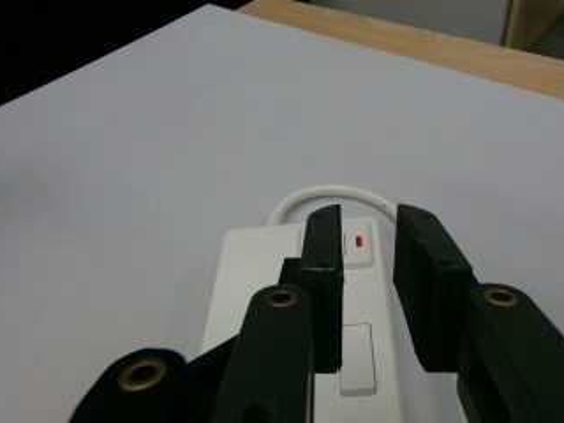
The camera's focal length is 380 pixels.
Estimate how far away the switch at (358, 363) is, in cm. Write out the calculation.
Actual size ~ 2.8 cm
Edges: (358, 325), (358, 395)
Size in the image = 395 - 325 = 70 px
Distance = focal length * actual size / size in the image = 380 * 2.8 / 70 = 15.2 cm
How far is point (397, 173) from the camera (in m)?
0.261
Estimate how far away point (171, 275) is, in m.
0.227
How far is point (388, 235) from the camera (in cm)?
22.8
